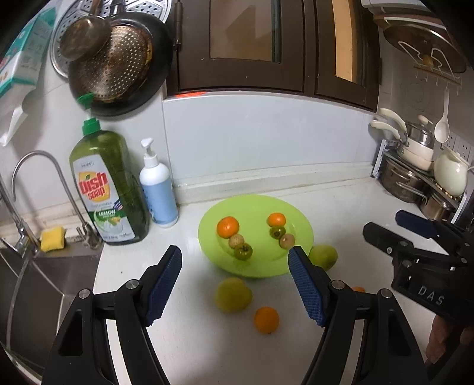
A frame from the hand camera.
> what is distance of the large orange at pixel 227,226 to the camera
Estimated at 32.1 centimeters.
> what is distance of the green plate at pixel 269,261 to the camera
Estimated at 29.3 centimeters.
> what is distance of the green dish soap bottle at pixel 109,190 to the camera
Estimated at 24.7 centimeters.
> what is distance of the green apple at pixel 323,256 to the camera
Estimated at 25.5 centimeters.
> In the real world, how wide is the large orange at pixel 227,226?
Probably around 4.2 centimeters.
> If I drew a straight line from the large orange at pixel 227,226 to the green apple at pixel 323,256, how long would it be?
Approximately 17.1 centimeters.
